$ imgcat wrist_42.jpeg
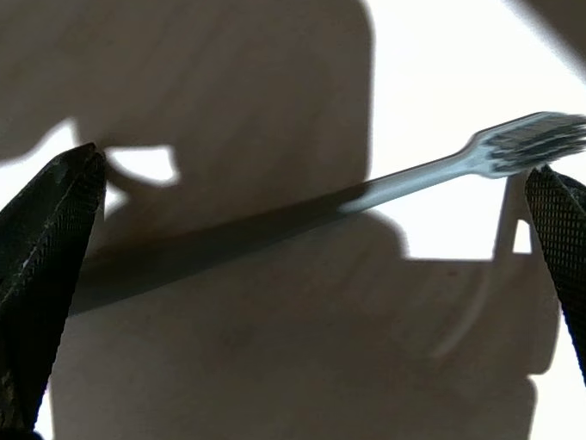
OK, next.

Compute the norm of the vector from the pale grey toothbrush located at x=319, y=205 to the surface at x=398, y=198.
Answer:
Approx. 0.019 metres
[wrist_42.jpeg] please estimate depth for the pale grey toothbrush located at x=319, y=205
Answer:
Approx. 0.132 metres
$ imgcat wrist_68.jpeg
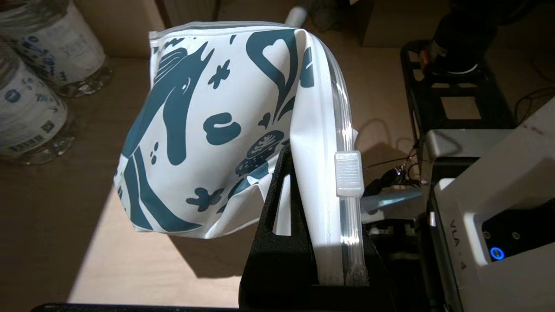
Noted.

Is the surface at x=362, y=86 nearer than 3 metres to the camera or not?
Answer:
Yes
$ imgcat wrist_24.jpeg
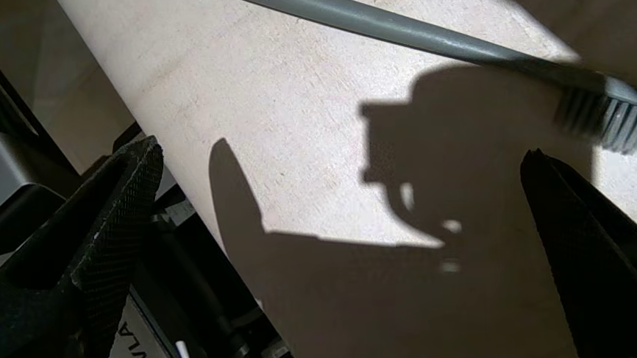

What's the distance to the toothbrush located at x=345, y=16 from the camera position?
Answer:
Approx. 0.142 metres
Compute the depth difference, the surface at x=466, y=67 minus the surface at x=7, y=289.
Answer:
Approx. 0.072 metres
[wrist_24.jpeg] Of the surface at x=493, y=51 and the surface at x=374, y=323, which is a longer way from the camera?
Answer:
The surface at x=374, y=323
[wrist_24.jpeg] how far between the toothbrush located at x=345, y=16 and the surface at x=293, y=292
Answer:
Approx. 0.094 metres
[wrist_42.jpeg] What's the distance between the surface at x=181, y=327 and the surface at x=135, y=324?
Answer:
Approx. 0.011 metres
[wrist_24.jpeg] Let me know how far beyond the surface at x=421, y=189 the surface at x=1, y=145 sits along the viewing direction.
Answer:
Approx. 0.218 metres
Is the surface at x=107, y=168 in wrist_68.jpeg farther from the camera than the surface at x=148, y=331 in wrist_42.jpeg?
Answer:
Yes
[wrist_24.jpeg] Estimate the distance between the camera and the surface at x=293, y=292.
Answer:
Approx. 0.167 metres
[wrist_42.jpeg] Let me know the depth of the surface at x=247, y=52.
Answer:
Approx. 0.126 metres
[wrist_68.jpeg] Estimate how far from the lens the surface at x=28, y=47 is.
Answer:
Approx. 0.240 metres
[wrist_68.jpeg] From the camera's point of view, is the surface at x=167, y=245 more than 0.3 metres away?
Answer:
No
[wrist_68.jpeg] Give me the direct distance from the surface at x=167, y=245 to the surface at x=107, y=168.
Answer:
Approx. 0.096 metres
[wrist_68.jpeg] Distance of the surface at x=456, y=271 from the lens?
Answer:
Approx. 0.345 metres
